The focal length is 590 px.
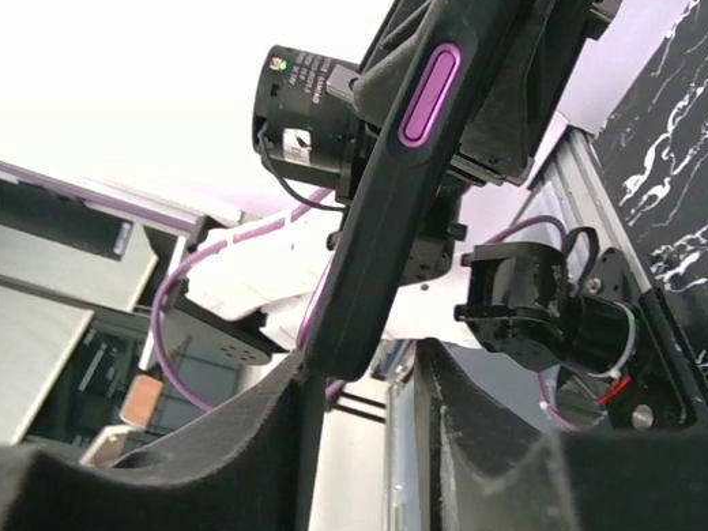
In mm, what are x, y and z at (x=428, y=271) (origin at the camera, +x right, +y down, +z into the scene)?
(46, 4, 362)

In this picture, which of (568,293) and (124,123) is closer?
(568,293)

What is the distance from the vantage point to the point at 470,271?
0.451 meters

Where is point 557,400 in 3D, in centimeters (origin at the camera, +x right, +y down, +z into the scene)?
(19.4, 12.9, 54.5)

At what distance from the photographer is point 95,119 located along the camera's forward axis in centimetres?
73.2

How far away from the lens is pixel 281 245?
43.0cm

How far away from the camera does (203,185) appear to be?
0.777m

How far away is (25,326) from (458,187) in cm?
311.6

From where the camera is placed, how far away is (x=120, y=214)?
2.555 feet

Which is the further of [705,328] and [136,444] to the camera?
[136,444]

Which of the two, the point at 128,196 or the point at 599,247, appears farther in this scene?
the point at 128,196

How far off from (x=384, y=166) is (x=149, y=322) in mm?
3310

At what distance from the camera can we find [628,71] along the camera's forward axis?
624 mm

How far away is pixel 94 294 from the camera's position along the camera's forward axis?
317.5cm

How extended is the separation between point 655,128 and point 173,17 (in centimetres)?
50.6

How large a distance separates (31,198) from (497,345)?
2.369ft

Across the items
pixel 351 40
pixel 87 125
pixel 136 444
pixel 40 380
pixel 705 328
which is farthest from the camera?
pixel 40 380

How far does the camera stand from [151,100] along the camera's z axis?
2.330ft

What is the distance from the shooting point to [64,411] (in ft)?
9.152

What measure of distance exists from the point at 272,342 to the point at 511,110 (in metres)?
0.410

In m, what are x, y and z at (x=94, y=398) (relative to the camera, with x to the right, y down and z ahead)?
(-1.226, 0.632, 2.879)

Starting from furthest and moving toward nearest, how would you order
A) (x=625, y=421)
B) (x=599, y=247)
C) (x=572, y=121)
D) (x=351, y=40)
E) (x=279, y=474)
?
1. (x=572, y=121)
2. (x=351, y=40)
3. (x=599, y=247)
4. (x=625, y=421)
5. (x=279, y=474)

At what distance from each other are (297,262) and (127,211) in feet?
1.415
